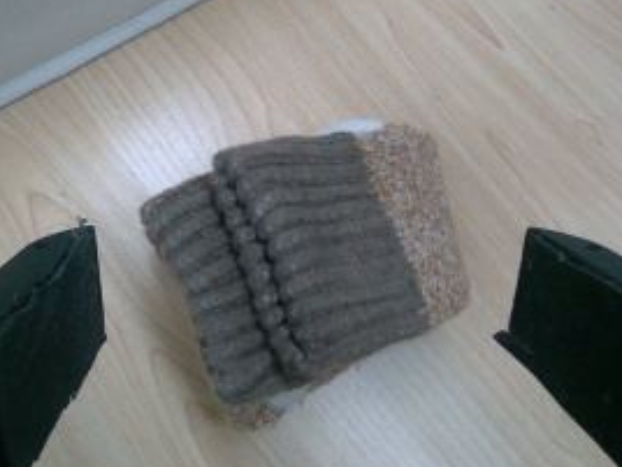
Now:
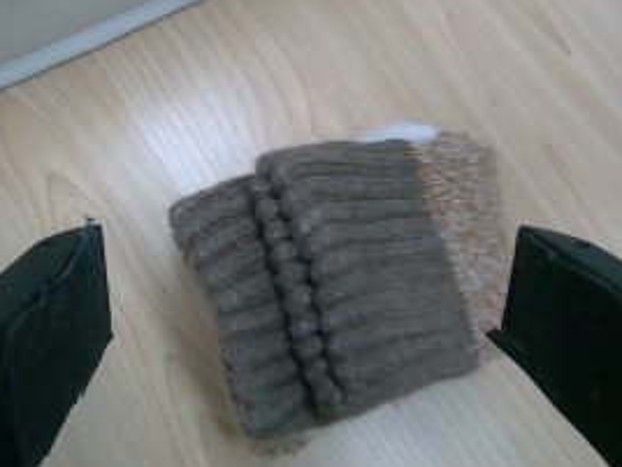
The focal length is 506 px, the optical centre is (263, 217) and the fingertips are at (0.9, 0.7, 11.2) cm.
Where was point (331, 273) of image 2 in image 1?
[286, 249]
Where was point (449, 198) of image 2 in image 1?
[392, 181]
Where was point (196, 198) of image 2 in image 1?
[163, 196]
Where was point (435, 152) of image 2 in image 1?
[377, 141]
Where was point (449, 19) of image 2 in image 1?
[389, 25]
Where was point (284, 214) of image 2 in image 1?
[240, 202]
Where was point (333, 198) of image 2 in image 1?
[283, 185]
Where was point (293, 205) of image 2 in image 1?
[247, 193]
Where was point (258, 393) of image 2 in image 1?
[230, 362]
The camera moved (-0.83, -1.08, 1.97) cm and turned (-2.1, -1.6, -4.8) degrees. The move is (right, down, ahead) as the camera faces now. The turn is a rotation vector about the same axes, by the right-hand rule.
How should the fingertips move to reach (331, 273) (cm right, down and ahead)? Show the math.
Same point in image 1: (286, 249)
Lens distortion: small
Corrected for the turn = (286, 249) rotated by (2.1, 1.6, 4.8) degrees = (298, 233)
Parallax in y = 233 - 273 = -40 px
Pixels from centre = 233 - 217 = 16 px
Depth = (focal length × move down - pixels from centre × move ahead) / parallax = (506 × (-1.08) - 16 × 1.97) / (-40) = (-546.48 - 31.52) / (-40) = -578 / (-40) = 14.4 cm
Right of the camera = (x - centre x) × depth / focal length = (331 - 263) × 14.4 / 506 = 1.9 cm
Down from the camera = (y - centre y) × depth / focal length = (273 - 217) × 14.4 / 506 = 1.6 cm
From the fingertips = (right, down, depth) - fingertips = (1.9, 1.6, 14.4) - (0.9, 0.7, 11.2) = (1.0, 0.9, 3.2) cm
Between the fingers? no
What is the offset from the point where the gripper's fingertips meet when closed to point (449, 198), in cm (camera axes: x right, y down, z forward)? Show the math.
Same point in image 1: (392, 181)
Lens distortion: small
Corrected for the turn = (392, 181) rotated by (2.1, 1.6, 4.8) degrees = (411, 174)
Parallax in x = 411 - 449 = -38 px
Pixels from centre = 411 - 263 = 148 px
Depth = (focal length × move right - pixels from centre × move ahead) / parallax = (506 × (-0.83) - 148 × 1.97) / (-38) = (-419.98 - 291.56) / (-38) = -711.54 / (-38) = 18.7 cm
Right of the camera = (x - centre x) × depth / focal length = (449 - 263) × 18.7 / 506 = 6.9 cm
Down from the camera = (y - centre y) × depth / focal length = (198 - 217) × 18.7 / 506 = -0.7 cm
From the fingertips = (right, down, depth) - fingertips = (6.9, -0.7, 18.7) - (0.9, 0.7, 11.2) = (6.0, -1.4, 7.5) cm
Between the fingers? no
